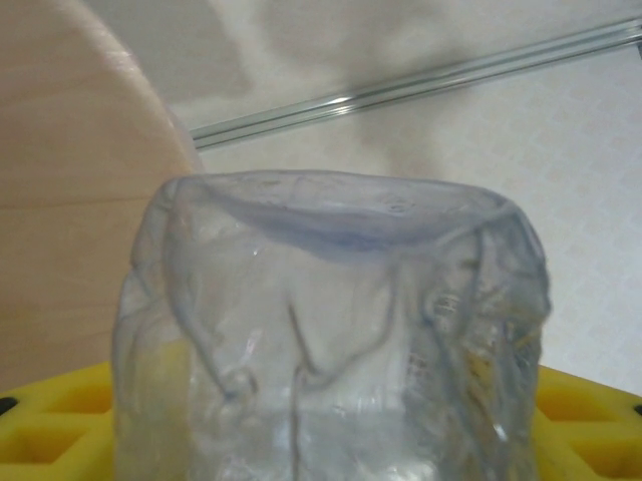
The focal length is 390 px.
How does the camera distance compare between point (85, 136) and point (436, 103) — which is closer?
point (85, 136)

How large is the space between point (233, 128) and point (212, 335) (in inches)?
29.39

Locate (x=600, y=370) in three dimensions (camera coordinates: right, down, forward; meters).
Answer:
(0.441, 0.207, 0.610)

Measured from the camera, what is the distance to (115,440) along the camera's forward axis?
0.184ft

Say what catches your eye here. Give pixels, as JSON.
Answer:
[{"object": "crumpled clear bottle", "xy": [331, 342]}]

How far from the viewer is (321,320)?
0.065 meters

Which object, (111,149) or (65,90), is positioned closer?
(65,90)

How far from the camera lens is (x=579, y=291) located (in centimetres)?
62.8

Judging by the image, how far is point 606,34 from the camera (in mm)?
642

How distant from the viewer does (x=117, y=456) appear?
5.6cm

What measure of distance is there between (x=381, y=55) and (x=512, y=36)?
215mm

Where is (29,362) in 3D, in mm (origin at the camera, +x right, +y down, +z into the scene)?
(-224, 95, 300)

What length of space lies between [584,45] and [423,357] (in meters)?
0.802

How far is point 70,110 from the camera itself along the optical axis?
26.2 centimetres

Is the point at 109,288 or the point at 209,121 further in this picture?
the point at 209,121

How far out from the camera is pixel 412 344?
6.3 cm

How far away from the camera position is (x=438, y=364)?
6.2 centimetres

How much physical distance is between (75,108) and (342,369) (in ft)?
0.928
